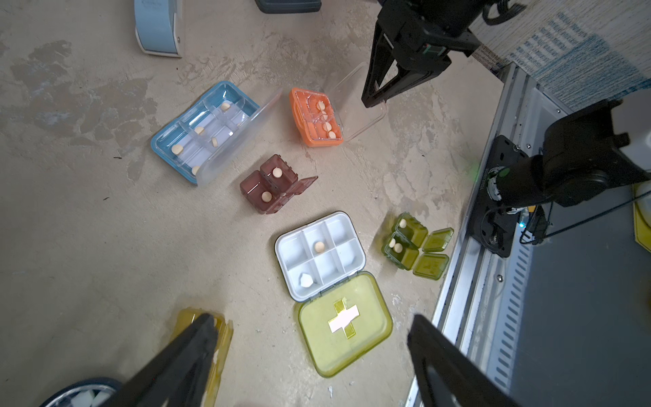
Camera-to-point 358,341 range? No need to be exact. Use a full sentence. Seen from the camera, point 358,341 lies at a depth of 10 inches.
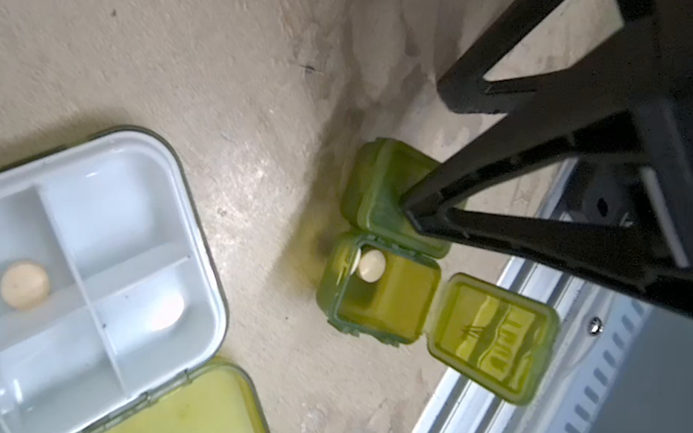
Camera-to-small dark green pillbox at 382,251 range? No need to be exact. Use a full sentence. Seen from the camera, the small dark green pillbox at 382,251 lies at a depth of 7 inches.
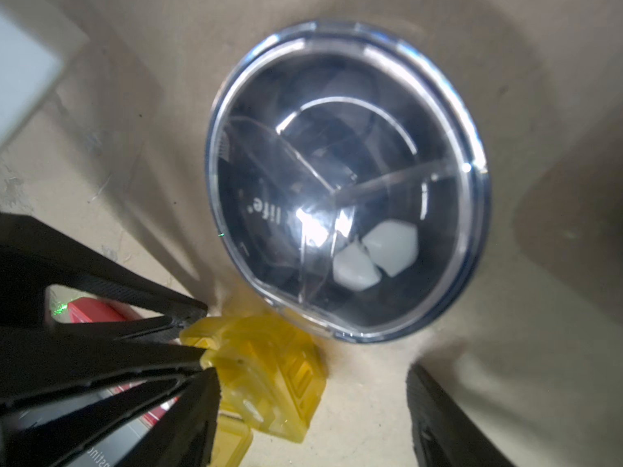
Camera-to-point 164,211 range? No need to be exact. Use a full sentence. Seen from the camera, point 164,211 lies at a depth of 5 inches.
